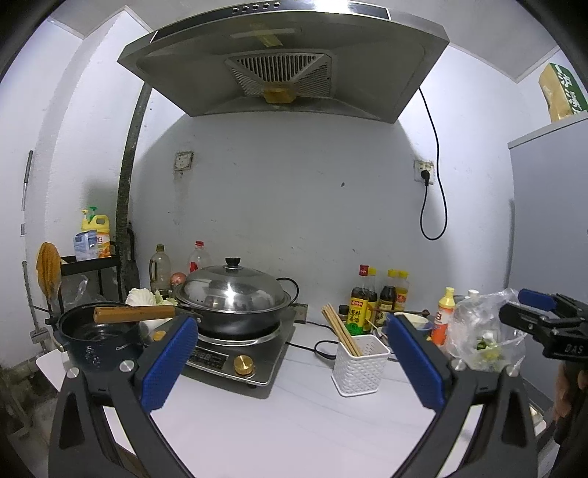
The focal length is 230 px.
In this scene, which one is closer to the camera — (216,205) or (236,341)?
(236,341)

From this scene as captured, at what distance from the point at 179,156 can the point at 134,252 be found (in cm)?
52.6

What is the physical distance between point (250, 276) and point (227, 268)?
2.78 inches

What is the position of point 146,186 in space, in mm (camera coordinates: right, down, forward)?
(-710, -317, 915)

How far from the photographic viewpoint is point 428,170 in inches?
29.16

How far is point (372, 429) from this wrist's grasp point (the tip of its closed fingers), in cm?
39.9

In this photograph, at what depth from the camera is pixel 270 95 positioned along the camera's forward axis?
2.043 feet

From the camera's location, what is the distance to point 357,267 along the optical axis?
2.693 feet

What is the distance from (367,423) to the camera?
335 mm

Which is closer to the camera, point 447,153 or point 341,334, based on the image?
point 341,334

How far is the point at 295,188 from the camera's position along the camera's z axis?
826mm

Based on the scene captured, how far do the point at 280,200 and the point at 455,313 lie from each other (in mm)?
706

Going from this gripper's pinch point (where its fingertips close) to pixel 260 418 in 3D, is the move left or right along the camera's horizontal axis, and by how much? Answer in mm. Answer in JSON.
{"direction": "left", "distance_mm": 61}

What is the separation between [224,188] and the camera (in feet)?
2.829

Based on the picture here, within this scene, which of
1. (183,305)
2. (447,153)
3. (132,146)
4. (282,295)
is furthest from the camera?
(132,146)

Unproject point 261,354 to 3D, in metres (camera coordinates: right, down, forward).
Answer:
(-0.066, 0.235, 0.470)

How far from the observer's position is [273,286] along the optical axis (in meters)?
0.601

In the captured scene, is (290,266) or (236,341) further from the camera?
(290,266)

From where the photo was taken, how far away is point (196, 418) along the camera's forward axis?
1.036 feet

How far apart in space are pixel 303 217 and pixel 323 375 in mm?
547

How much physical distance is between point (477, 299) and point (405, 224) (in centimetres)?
43.0

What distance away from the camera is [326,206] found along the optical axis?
81.7 cm

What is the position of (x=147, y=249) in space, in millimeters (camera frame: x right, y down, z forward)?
(-694, -5, 937)

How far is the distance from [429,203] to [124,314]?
3.307 feet

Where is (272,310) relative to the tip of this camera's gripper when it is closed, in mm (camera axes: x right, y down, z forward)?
(-43, 106, 389)

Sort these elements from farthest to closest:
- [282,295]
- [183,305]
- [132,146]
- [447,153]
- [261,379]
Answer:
[132,146] > [447,153] > [282,295] > [183,305] > [261,379]

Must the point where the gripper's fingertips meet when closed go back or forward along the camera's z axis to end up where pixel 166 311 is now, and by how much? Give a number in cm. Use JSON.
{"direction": "forward", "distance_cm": 27.4}
